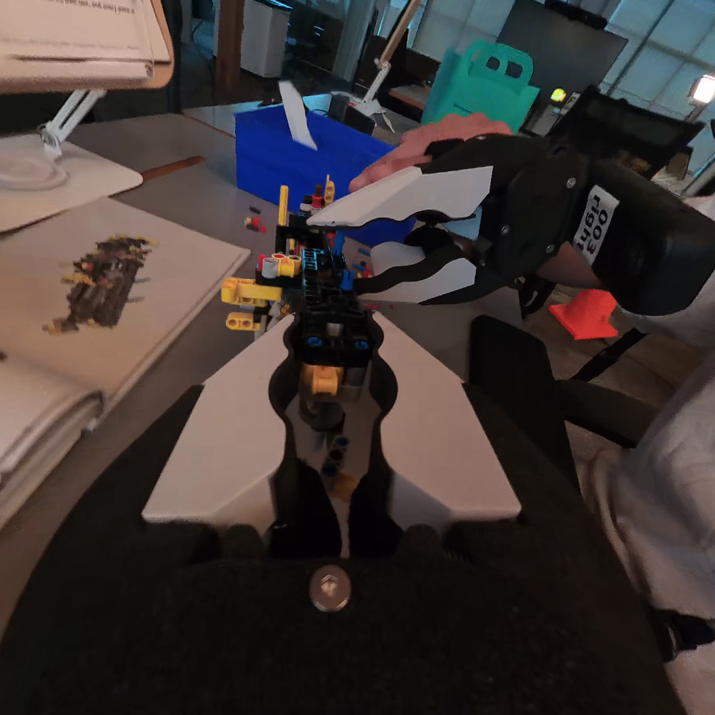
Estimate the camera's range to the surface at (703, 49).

Seen from the camera, the surface at (703, 49) lies at a depth of 4945 mm.

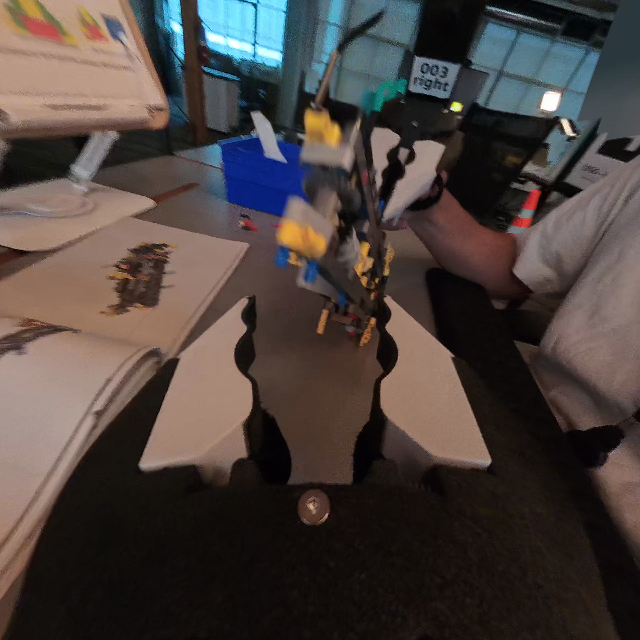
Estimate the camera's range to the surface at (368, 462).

Seen from the camera, the surface at (368, 462) lies at a depth of 210 mm.

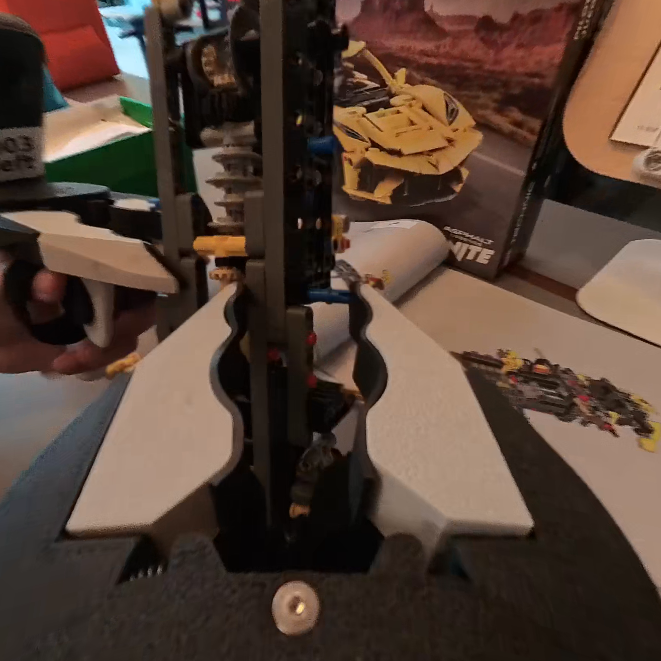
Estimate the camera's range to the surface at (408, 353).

Seen from the camera, the surface at (408, 353) lies at a depth of 101 mm.

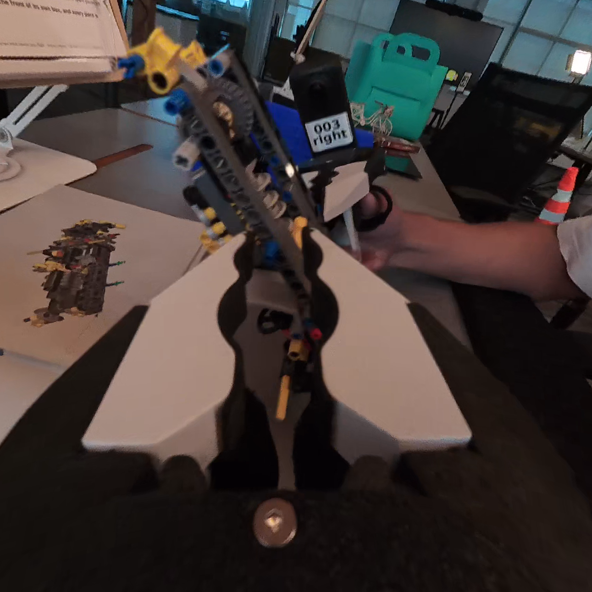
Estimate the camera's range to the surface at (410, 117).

Seen from the camera, the surface at (410, 117) lies at a depth of 1309 mm.

